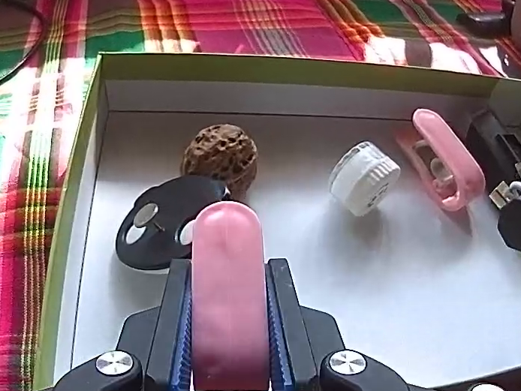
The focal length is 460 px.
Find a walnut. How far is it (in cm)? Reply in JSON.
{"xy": [219, 151], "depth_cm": 17.2}
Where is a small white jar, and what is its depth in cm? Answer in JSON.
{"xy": [363, 175], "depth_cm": 17.3}
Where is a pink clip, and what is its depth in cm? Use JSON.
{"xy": [444, 164], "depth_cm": 18.6}
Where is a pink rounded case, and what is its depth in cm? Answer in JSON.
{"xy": [227, 299], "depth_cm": 10.5}
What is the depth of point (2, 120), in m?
0.21
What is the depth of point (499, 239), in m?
0.19
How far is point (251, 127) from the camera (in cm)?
22.0
